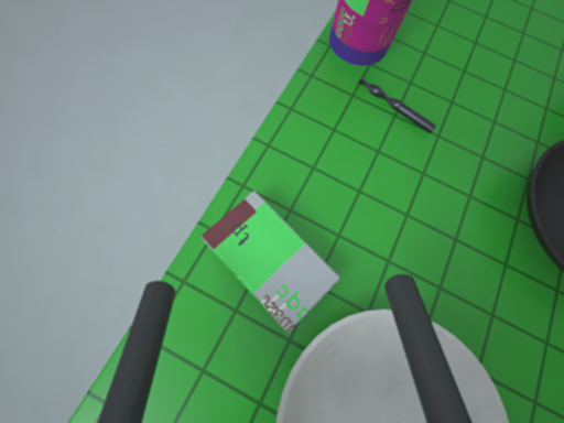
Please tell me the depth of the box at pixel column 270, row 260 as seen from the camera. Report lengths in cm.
18.0 cm

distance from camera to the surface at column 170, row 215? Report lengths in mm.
1032 mm

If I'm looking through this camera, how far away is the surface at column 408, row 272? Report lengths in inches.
8.2 in

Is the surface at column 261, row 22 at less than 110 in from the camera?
Yes

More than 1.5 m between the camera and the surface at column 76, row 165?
No

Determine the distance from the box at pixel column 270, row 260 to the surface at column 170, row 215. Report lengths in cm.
92.6 cm

